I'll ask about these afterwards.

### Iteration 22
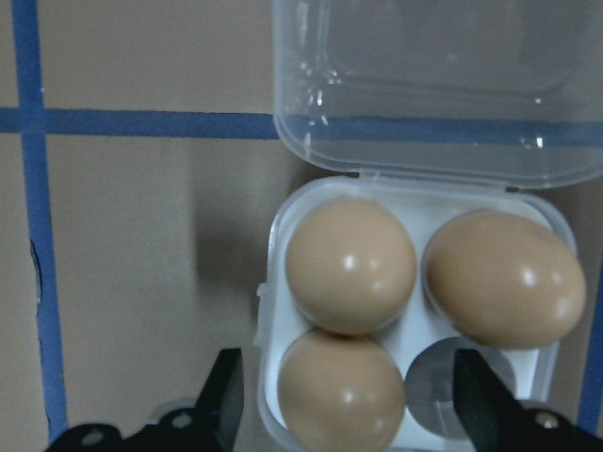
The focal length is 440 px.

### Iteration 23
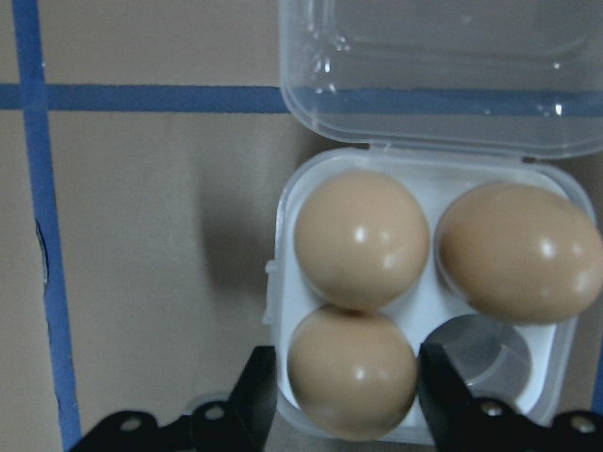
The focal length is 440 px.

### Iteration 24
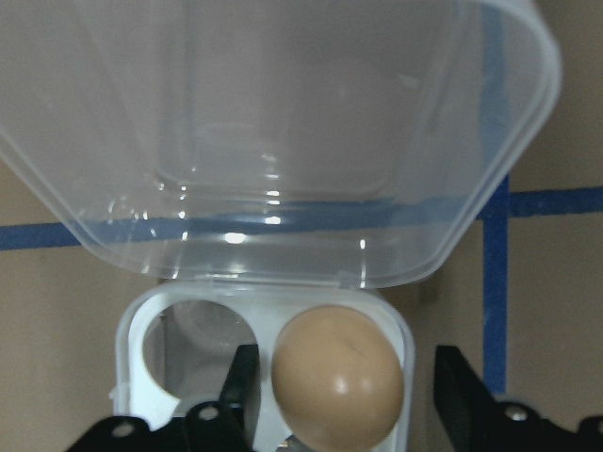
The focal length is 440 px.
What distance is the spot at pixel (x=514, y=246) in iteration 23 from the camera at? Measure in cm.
12.0 centimetres
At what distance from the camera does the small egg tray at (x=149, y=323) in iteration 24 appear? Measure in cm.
15.3 centimetres
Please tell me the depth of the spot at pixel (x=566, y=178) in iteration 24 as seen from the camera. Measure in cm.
17.2 centimetres
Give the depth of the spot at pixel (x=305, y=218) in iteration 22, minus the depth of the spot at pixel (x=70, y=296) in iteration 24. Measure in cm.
-4.7 centimetres
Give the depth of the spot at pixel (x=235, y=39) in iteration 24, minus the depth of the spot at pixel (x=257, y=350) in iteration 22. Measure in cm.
-2.7 centimetres
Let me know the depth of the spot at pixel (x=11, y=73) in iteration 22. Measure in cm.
17.0 centimetres
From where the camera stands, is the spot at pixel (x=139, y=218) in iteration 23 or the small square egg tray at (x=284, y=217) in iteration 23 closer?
The small square egg tray at (x=284, y=217) in iteration 23
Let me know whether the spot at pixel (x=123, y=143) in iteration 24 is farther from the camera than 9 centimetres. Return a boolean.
True
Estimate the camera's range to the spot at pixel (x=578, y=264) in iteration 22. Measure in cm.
12.7 centimetres
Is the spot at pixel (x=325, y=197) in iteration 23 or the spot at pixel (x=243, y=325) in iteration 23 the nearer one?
The spot at pixel (x=325, y=197) in iteration 23
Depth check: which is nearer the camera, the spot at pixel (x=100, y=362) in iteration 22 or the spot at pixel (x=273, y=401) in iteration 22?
The spot at pixel (x=273, y=401) in iteration 22
